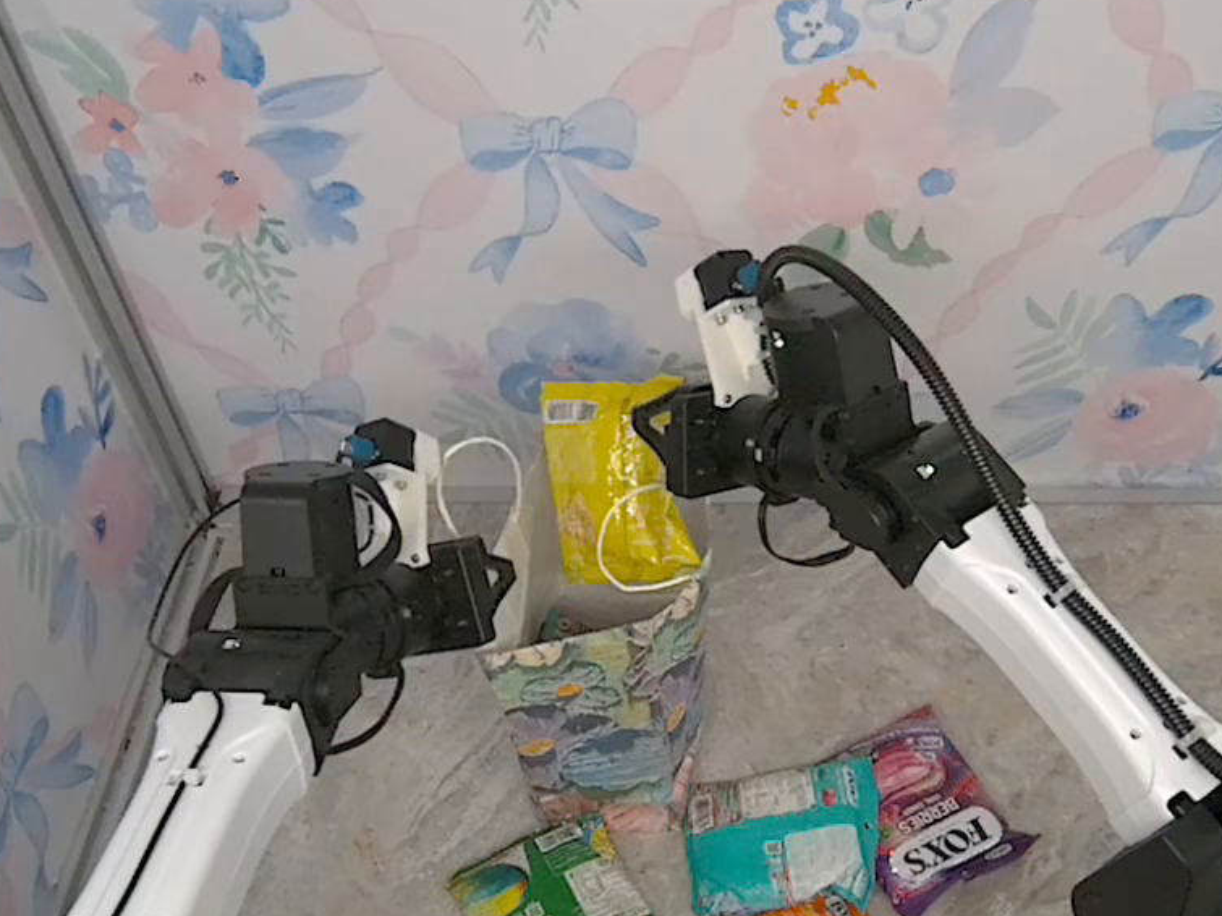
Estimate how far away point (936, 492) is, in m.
0.633
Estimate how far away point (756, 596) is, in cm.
115.3
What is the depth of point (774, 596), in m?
1.155
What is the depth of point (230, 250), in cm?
105.3
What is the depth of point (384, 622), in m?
0.701
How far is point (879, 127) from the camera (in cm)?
97.3
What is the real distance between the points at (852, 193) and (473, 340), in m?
0.373
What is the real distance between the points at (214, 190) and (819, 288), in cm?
60.0
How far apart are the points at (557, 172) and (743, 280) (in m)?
0.344
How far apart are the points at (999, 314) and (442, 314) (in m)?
0.511
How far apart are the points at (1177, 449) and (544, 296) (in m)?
0.652
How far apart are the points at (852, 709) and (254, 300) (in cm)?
65.3
